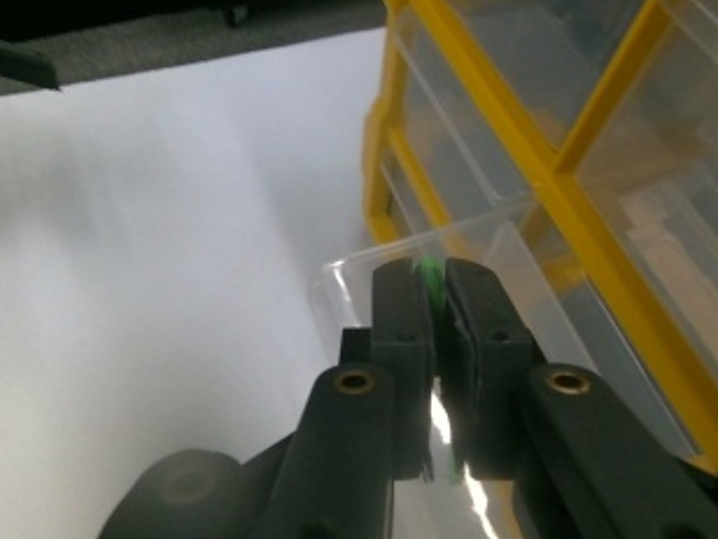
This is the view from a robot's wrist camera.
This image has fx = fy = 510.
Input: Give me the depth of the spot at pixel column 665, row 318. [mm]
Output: 149
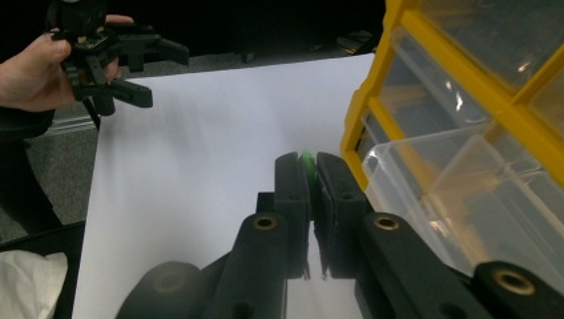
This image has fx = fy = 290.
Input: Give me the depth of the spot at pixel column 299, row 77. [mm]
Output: 525
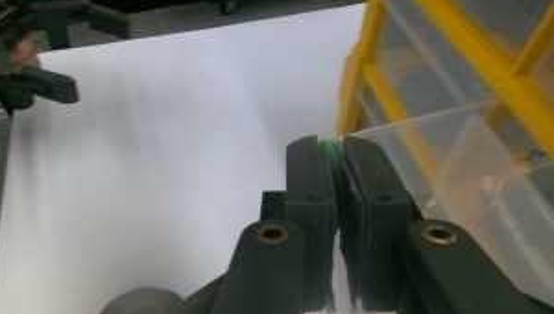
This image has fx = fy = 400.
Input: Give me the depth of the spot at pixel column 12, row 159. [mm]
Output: 416
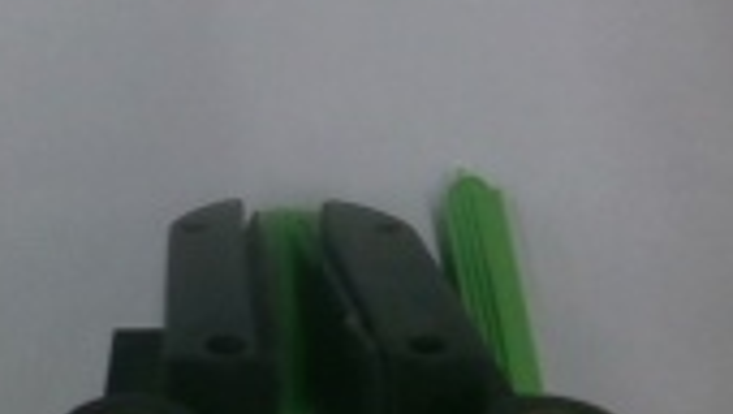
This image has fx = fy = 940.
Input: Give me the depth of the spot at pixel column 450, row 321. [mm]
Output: 80
